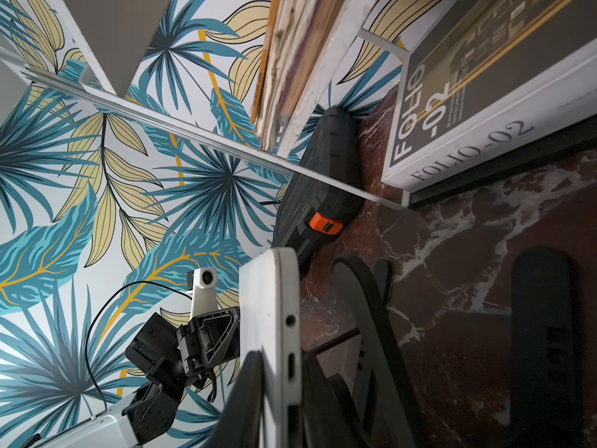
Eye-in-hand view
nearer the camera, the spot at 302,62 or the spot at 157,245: The spot at 302,62.
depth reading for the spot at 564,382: 14.8 centimeters.
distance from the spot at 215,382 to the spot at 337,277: 38.0 centimeters.
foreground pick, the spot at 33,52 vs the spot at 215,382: The spot at 215,382.
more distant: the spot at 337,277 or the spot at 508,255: The spot at 508,255.
